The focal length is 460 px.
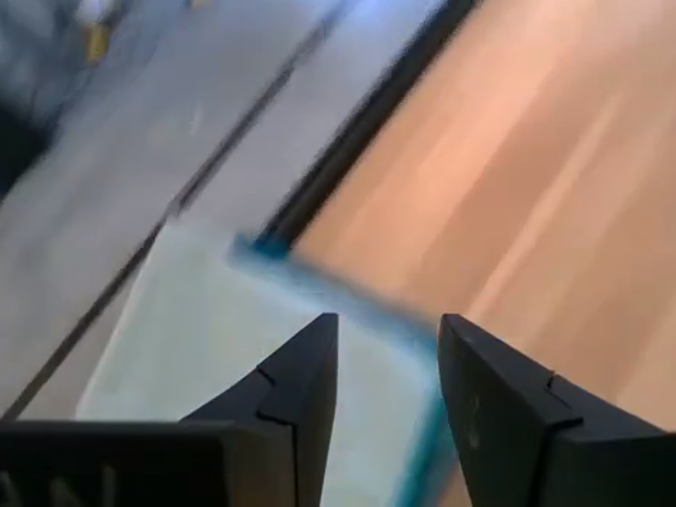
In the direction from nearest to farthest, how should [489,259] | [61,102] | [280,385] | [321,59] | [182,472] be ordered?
[182,472], [280,385], [489,259], [321,59], [61,102]

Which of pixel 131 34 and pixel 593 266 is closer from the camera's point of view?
pixel 593 266

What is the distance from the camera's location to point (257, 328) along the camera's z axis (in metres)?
0.236

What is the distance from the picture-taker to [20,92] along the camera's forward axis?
8.462 ft

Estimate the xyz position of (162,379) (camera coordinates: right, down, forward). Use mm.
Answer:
(-89, 64, 233)

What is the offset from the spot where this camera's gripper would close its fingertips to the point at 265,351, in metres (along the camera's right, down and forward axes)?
(-0.050, 0.030, 0.124)

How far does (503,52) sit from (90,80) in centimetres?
278.8

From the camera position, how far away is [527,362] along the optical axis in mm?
77

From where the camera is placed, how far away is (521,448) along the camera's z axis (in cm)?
6.5

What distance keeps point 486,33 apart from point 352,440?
0.347 m

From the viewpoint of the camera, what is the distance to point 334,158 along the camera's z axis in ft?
1.212

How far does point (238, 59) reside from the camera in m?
2.093

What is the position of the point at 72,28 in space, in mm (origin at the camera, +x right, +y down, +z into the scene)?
(-1605, -1359, 2789)

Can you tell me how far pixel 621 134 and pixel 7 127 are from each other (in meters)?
2.722

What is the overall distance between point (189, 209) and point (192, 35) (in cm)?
111.9

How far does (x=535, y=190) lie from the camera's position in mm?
304

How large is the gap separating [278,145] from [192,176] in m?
0.385

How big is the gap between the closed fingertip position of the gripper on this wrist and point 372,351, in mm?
115

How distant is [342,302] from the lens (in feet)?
0.782

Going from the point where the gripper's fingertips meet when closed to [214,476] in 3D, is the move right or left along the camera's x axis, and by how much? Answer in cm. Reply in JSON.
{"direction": "left", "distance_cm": 2.3}

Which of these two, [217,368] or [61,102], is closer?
[217,368]

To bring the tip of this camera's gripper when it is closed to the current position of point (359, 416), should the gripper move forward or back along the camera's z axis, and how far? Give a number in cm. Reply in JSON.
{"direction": "forward", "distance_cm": 10.3}

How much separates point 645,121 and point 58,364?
1905 mm

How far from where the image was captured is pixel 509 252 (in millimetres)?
292

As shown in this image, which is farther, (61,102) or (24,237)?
(61,102)

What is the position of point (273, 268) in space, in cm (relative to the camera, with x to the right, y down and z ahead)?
(-3.4, 0.8, 24.7)

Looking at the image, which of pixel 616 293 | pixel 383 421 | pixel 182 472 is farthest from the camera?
pixel 616 293
